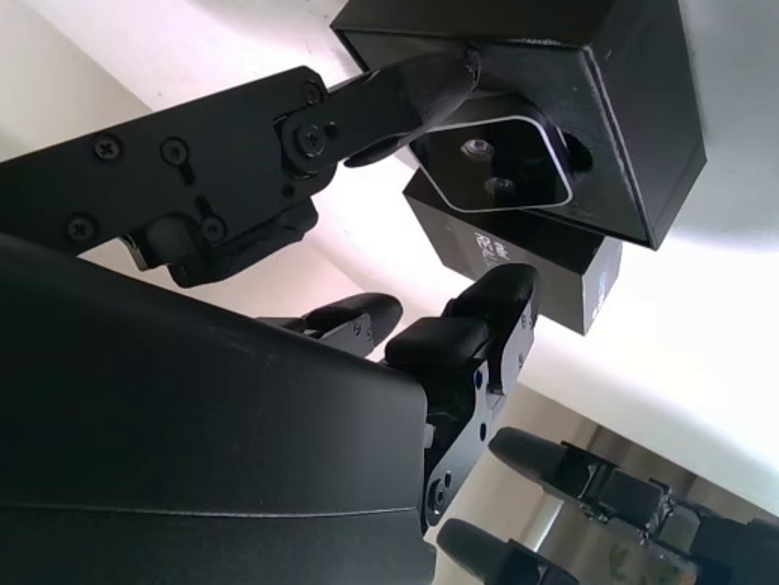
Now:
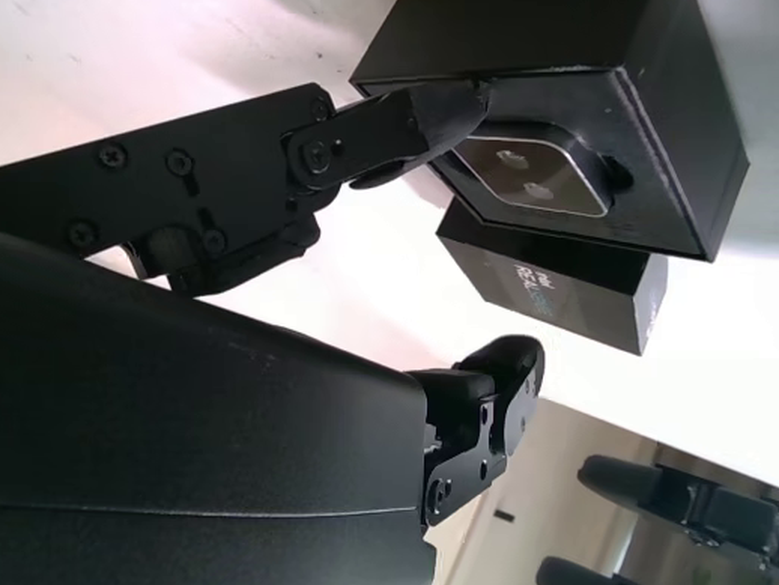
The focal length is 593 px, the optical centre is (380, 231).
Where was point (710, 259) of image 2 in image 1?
[655, 246]
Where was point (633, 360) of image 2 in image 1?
[579, 338]
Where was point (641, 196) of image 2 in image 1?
[598, 178]
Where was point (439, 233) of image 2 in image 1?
[406, 193]
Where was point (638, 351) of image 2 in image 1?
[582, 331]
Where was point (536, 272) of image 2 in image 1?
[494, 242]
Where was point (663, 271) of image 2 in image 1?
[617, 252]
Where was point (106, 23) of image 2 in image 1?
out of view
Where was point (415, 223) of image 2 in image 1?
[387, 181]
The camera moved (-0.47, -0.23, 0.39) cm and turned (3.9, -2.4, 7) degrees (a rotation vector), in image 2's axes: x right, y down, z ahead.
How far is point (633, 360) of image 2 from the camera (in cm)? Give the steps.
Match in image 1: (579, 338)
Lens distortion: small
With the camera's turn undone = (579, 338) rotated by (-3.9, 2.4, -7) degrees = (624, 355)
Parallax in x = 624 - 633 = -9 px, too small to triangulate
Depth: about 47.6 cm
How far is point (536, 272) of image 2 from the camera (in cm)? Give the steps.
Match in image 1: (494, 242)
Lens distortion: small
With the camera's turn undone = (494, 242) rotated by (-3.9, 2.4, -7) degrees = (523, 267)
Parallax in x = 523 - 536 = -13 px
Pixels from centre = 523 - 380 = 143 px
Depth = (focal length * move right - pixels from centre * move ahead) / parallax = (593 * (-0.47) - 143 * 0.39) / (-13) = (-278.71 - 55.77) / (-13) = -334.48 / (-13) = 25.7 cm
